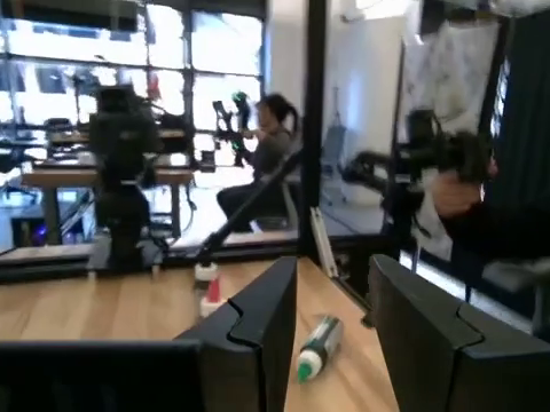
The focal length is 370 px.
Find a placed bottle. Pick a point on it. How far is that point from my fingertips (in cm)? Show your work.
Where the fingertips would meet: at (337, 274), depth ≈ 11.0 cm
Placed bottle: at (319, 348), depth ≈ 43.1 cm
Forward = object depth − fingertip depth = 43.1 − 11.0 = 32.1 cm
Right of the fingertips ≈ 0.9 cm
Down from the fingertips ≈ 14.3 cm
Total distance = √(forward² + right² + down²) = √(32.1² + 0.9² + 14.3²) = 35.2 cm
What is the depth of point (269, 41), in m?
3.732
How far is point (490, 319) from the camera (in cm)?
6.6
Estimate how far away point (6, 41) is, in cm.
343.8
